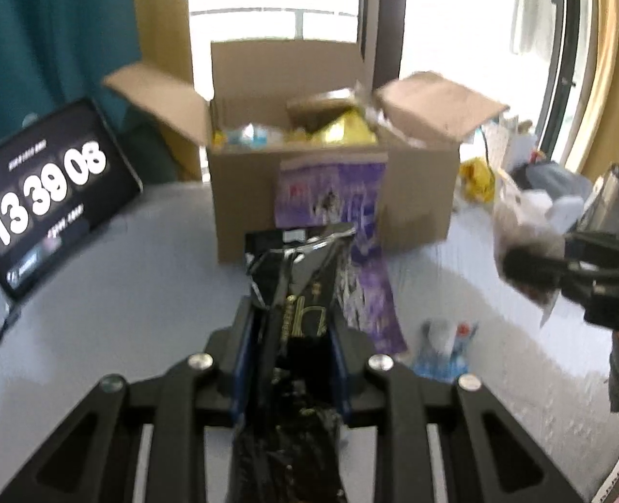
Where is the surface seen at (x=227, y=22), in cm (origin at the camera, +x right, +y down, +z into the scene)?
(-46.7, -137.5, 134.2)

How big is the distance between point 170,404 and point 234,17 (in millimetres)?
1967

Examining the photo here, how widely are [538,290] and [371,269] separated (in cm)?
15.1

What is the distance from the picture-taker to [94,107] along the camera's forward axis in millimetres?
294

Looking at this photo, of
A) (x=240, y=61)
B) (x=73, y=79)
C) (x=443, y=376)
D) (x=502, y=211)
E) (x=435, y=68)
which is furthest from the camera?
(x=435, y=68)

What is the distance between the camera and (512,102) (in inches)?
65.02

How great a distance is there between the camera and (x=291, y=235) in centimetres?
12.6

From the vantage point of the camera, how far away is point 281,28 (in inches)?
58.17

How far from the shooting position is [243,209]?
0.246 m

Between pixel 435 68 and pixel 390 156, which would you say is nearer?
pixel 390 156

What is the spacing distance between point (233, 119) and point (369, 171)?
27.5 centimetres

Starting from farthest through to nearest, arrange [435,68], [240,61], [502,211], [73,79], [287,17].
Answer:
[435,68] > [287,17] > [240,61] > [73,79] > [502,211]

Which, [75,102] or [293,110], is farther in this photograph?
[293,110]

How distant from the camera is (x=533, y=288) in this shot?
5.61 inches

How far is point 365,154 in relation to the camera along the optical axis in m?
0.240

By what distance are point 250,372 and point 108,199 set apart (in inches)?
13.95

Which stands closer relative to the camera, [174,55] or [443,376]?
[443,376]

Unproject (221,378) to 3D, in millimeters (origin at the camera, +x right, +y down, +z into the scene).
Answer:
(-24, 36, 75)

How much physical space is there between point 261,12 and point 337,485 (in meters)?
2.025

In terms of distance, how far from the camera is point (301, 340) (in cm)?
9.6

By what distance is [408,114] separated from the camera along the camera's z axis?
1.225ft

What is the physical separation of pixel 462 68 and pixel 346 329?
2542 millimetres

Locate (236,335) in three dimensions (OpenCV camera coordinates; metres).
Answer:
(-0.023, 0.027, 0.091)
